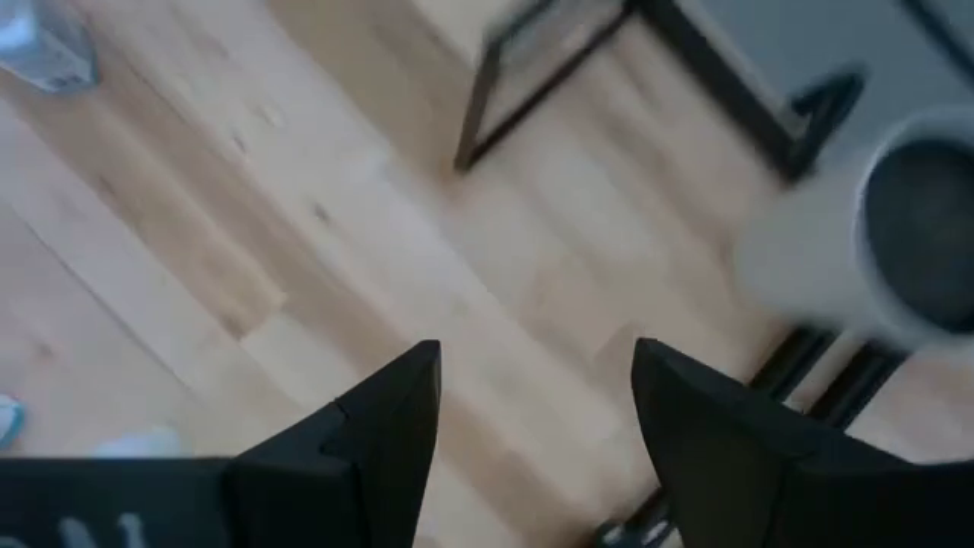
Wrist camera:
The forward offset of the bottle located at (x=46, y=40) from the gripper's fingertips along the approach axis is 22.9 centimetres.
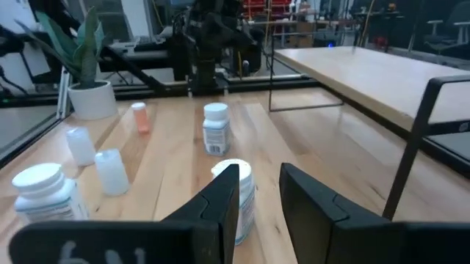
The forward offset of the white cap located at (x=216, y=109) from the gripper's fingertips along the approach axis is 28.6 centimetres.
